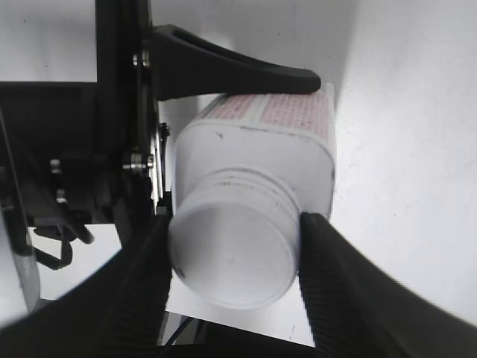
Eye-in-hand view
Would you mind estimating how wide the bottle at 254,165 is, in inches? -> Around 2.1 in, I'd say.
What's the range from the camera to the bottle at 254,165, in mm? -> 111 mm from the camera.
